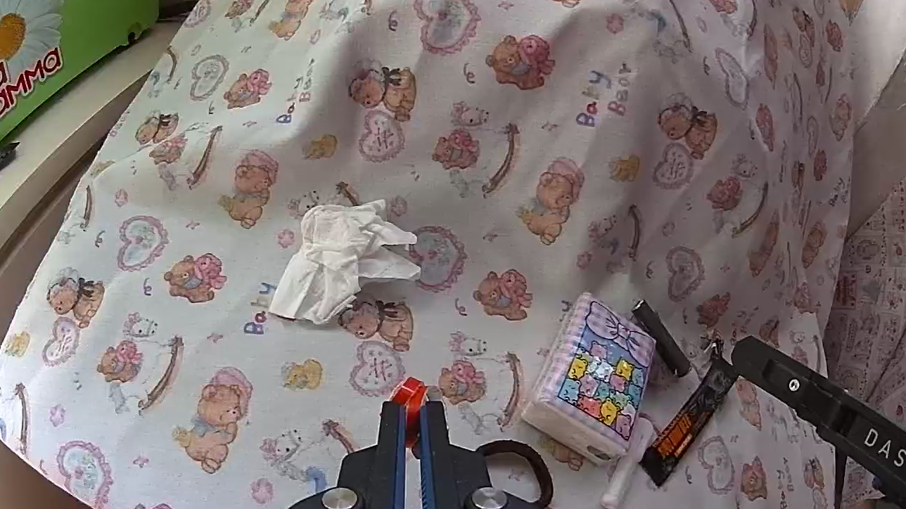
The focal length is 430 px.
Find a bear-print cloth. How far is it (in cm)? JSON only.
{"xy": [570, 50], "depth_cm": 17.7}
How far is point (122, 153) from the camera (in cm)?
23.4
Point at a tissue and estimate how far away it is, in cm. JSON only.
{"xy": [344, 254], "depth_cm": 20.9}
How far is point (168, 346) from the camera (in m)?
0.186
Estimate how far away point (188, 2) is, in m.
0.339
